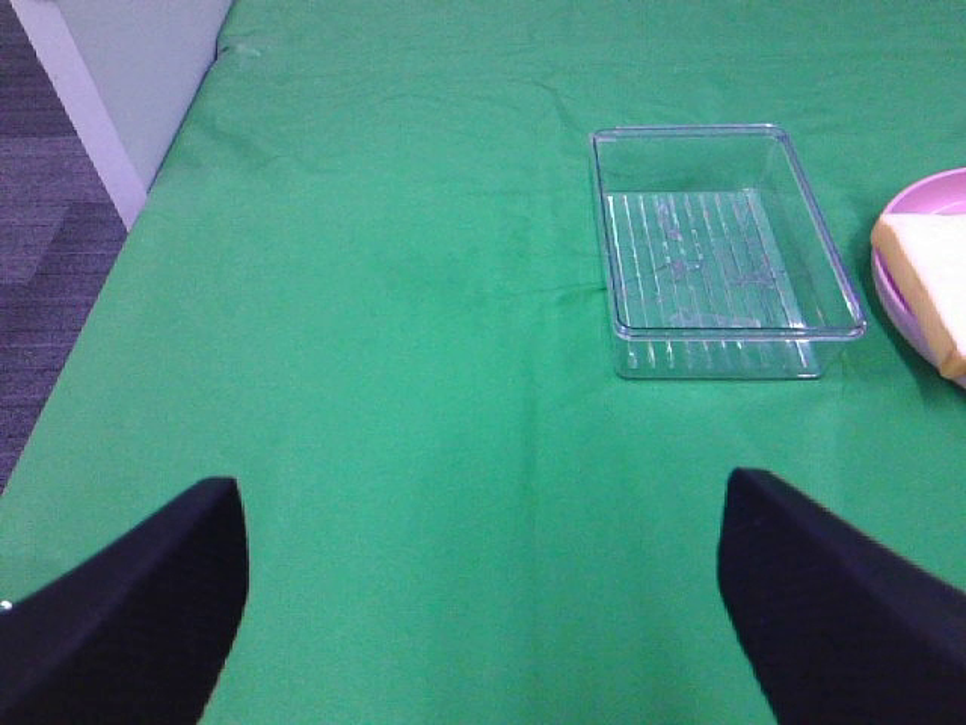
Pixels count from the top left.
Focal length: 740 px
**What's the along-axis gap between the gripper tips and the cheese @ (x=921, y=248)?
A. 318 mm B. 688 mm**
A. 318 mm

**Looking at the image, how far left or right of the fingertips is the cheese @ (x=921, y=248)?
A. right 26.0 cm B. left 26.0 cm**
A. right 26.0 cm

